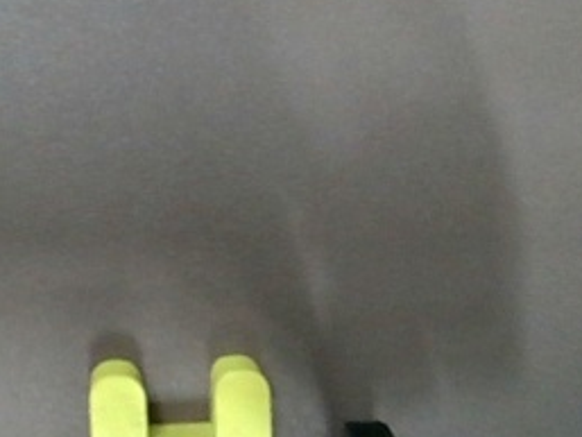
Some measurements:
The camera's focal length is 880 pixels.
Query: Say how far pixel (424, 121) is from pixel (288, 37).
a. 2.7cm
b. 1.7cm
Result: a. 2.7cm
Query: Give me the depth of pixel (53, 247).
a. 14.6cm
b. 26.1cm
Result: a. 14.6cm
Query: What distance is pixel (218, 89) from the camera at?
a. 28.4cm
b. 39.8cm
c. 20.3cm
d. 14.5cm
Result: d. 14.5cm
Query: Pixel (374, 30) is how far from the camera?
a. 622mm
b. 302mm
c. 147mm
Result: c. 147mm
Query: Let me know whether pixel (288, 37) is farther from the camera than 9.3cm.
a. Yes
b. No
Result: a. Yes
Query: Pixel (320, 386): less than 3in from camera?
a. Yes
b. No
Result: b. No
